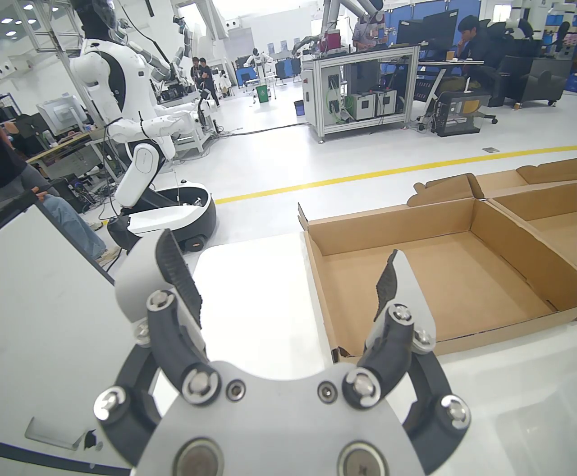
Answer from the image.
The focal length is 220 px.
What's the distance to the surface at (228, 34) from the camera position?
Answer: roughly 507 centimeters
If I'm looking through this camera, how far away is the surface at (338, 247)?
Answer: roughly 41 centimeters
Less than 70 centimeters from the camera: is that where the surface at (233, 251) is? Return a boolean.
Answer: true
